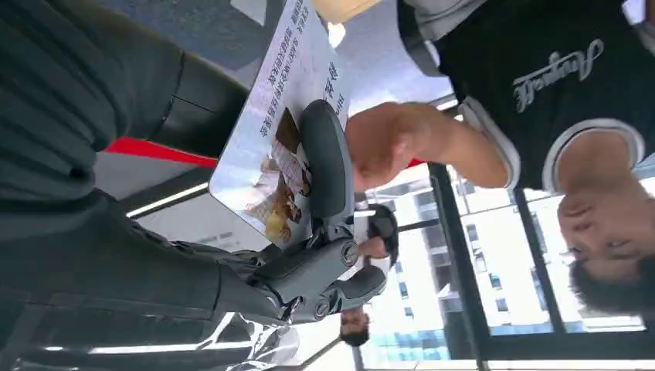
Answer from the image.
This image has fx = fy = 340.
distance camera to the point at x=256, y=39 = 5.5 ft
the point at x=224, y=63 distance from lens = 6.0 ft
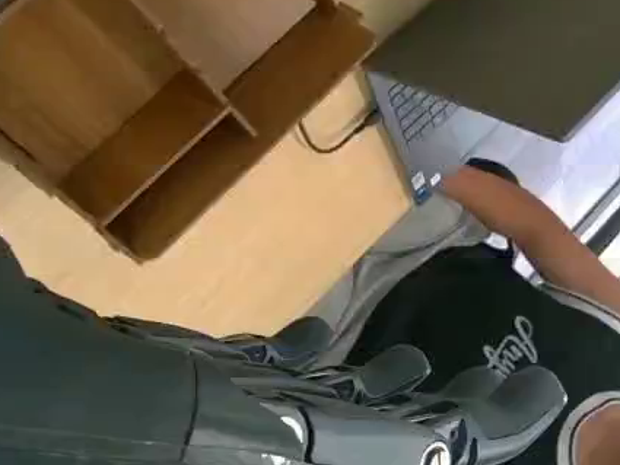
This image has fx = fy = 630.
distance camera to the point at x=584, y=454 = 2.7 ft
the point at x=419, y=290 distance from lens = 3.4 ft
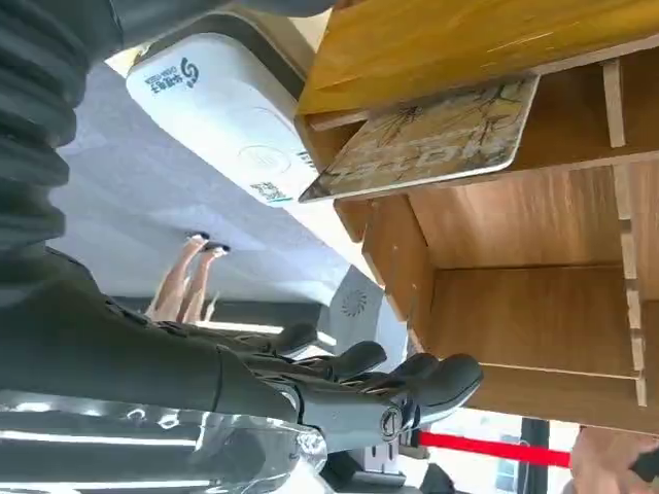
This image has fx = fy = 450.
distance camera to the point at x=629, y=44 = 0.3 ft
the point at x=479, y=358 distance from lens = 0.7 ft
